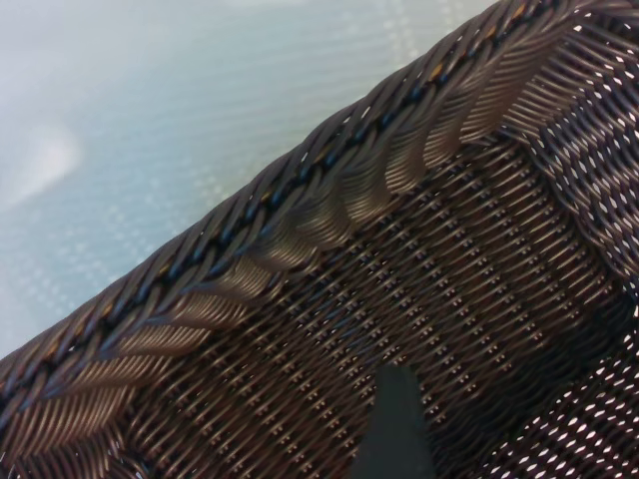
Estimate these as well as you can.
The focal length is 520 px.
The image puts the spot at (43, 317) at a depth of 23.6 cm.
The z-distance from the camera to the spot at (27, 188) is 23.1 cm.
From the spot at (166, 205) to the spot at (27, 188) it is 6.0 cm.
